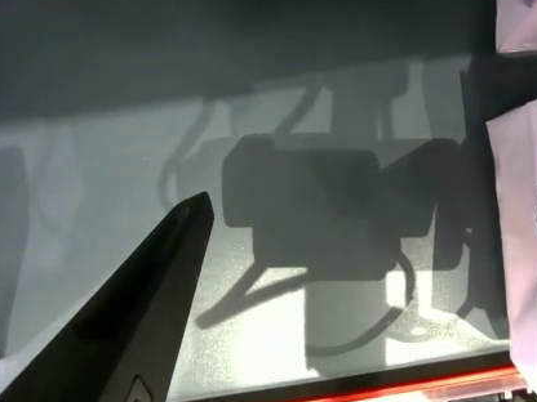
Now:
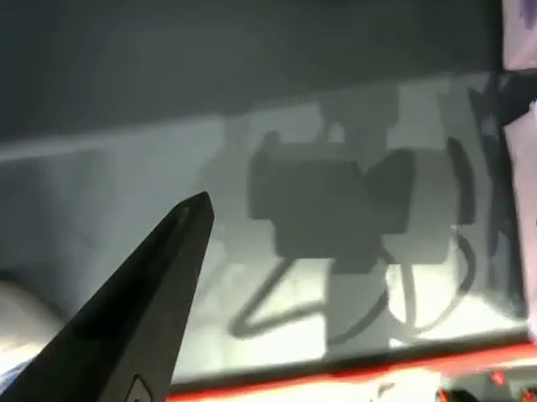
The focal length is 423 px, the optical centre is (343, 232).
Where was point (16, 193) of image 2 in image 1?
out of view
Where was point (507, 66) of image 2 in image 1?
[500, 48]
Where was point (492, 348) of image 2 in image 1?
[478, 375]
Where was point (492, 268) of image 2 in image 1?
[480, 288]
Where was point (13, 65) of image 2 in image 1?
out of view
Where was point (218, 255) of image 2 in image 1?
hidden
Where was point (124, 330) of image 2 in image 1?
on the gripper
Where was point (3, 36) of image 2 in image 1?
out of view
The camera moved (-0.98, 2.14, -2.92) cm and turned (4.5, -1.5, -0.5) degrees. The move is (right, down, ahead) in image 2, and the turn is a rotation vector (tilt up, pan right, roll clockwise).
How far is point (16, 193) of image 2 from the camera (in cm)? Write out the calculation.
In image 1: out of view, so can't triangulate
Depth by eye ≈ 20.6 cm
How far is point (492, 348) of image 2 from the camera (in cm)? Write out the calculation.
In image 1: (478, 375)
Lens distortion: small
Corrected for the turn = (478, 375) rotated by (-4.5, 1.5, 0.5) degrees = (493, 416)
Parallax in y = 416 − 348 = 68 px
Pixels from centre = 416 − 232 = 184 px
Depth = (focal length × move down − pixels from centre × move ahead) ÷ parallax = (423 × 2.14 − 184 × (-2.92)) ÷ 68 = (905.22 − (-537.28)) ÷ 68 = 1442.5 ÷ 68 = 21.2 cm
